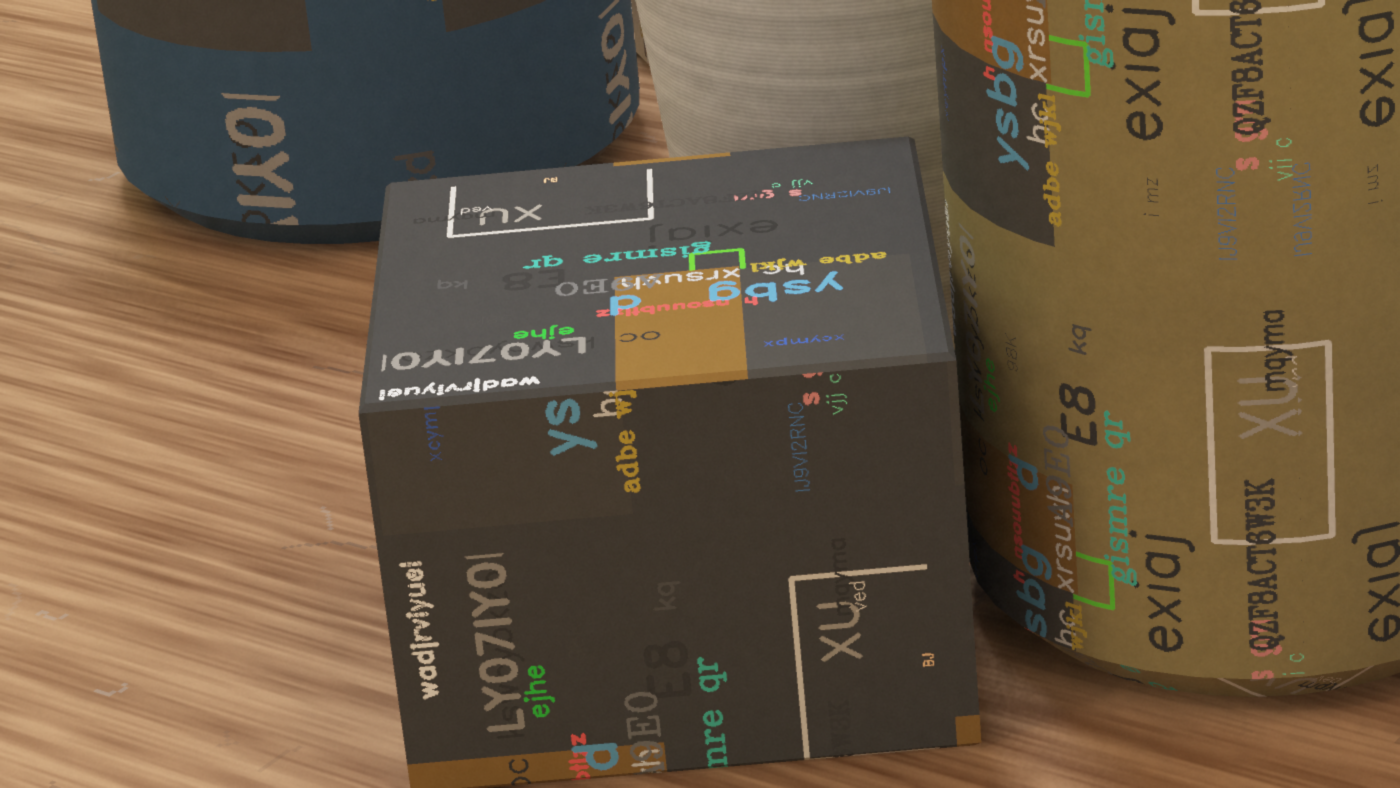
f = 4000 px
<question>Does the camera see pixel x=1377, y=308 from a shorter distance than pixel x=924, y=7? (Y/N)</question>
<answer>Y</answer>
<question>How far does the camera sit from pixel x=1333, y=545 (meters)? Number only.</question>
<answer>0.467</answer>
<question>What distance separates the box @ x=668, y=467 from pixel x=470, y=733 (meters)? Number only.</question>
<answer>0.042</answer>
